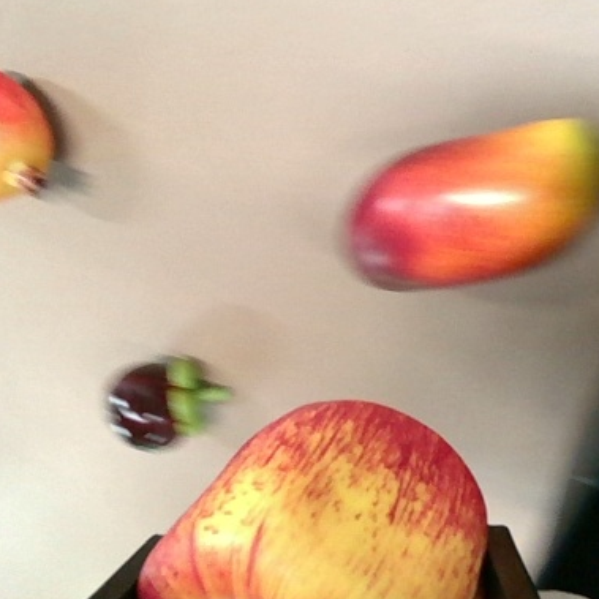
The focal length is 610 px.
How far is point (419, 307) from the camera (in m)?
0.343
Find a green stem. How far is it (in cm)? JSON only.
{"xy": [188, 405], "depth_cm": 40.6}
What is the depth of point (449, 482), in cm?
13.0
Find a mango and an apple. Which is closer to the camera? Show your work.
Mango: at (474, 206), depth ~ 24.8 cm
Apple: at (318, 550), depth ~ 10.7 cm
Comparison: 10.7 < 24.8
Answer: apple
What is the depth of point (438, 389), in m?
0.362
